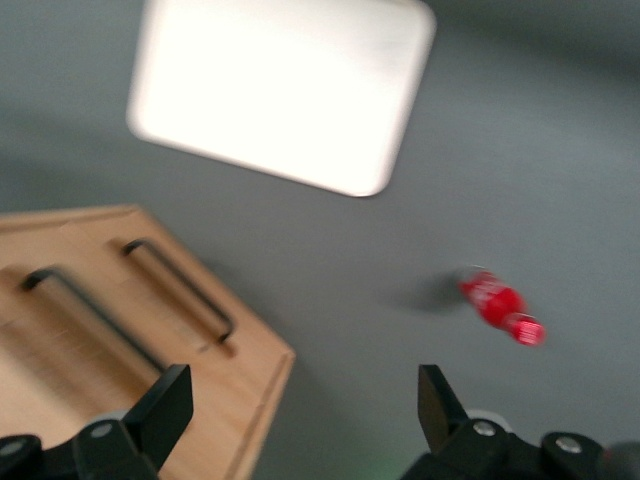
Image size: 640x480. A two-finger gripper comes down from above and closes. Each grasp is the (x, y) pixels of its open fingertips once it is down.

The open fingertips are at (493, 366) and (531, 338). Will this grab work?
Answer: No

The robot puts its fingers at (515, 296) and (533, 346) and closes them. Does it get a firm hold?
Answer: Yes

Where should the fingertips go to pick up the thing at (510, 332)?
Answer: [[490, 340], [542, 303]]

